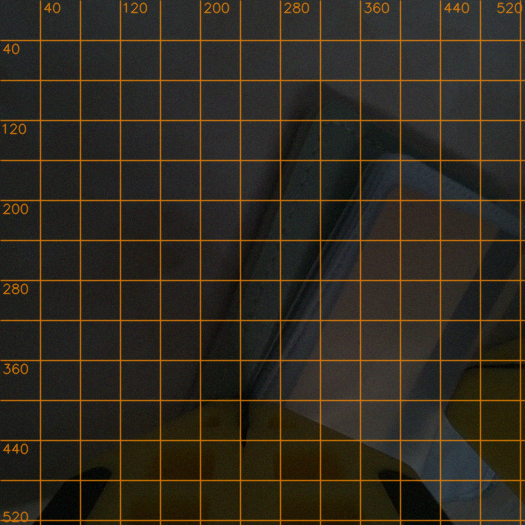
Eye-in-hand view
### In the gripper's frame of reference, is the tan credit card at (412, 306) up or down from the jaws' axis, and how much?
22 mm up.

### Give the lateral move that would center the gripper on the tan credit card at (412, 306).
37 mm to the right.

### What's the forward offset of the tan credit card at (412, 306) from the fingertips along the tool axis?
Approx. 13 mm.

